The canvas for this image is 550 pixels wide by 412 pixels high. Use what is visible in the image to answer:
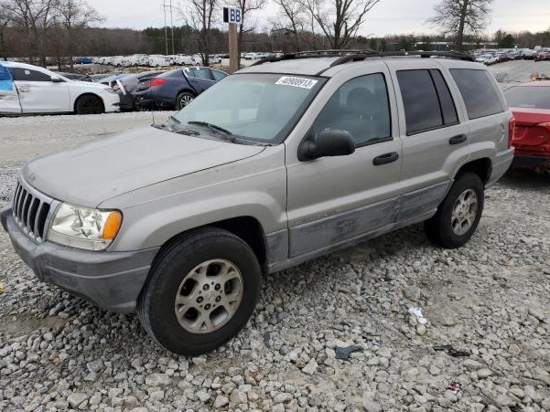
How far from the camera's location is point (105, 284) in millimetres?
2599

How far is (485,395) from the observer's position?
2773 millimetres

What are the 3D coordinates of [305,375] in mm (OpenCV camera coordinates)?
(186, 1047, 2934)

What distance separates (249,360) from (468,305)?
1.84 metres

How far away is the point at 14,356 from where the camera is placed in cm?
303

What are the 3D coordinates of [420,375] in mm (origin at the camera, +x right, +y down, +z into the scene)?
(899, 1046, 2938)

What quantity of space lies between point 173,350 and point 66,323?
981 mm

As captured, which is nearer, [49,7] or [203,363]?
[203,363]

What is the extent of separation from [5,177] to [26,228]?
4.67 meters

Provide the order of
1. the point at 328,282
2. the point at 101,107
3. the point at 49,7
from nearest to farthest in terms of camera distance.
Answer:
the point at 328,282 < the point at 101,107 < the point at 49,7

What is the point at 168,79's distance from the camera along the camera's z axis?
48.1 ft

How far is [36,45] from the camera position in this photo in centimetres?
3986

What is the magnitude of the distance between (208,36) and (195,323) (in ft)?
108

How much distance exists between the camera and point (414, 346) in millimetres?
3228

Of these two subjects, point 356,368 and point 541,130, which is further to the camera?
point 541,130

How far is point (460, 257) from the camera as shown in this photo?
4677mm

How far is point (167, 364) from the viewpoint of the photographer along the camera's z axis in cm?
299

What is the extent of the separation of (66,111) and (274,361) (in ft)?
42.3

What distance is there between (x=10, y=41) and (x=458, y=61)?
45.9 meters

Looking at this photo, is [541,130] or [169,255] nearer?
[169,255]

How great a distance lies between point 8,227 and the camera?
3.23m

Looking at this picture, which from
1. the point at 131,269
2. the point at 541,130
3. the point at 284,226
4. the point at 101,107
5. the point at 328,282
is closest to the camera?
the point at 131,269

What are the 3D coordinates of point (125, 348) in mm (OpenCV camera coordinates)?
(-977, 935, 3142)
